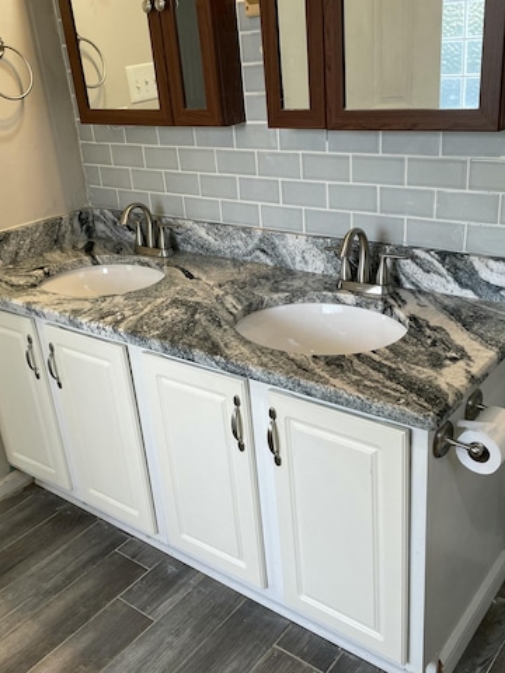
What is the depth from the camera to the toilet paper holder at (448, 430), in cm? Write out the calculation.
Opposite edges: (477, 390), (477, 462)
Physical span across the line of sight ≈ 13.4 cm
Apparent span = 462 − 390 = 72 px
Focal length ≈ 680 px
Distance from the camera = focal length × physical span ÷ apparent span = 680 × 13.4 ÷ 72 = 126.6 cm
